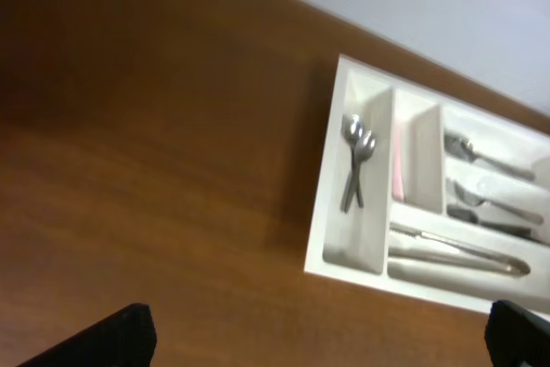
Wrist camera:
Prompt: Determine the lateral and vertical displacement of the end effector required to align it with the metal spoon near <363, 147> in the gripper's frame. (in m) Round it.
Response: Shift 0.06 metres to the right and 0.09 metres down.

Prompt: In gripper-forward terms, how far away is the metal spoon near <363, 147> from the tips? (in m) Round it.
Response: Around 0.42 metres forward.

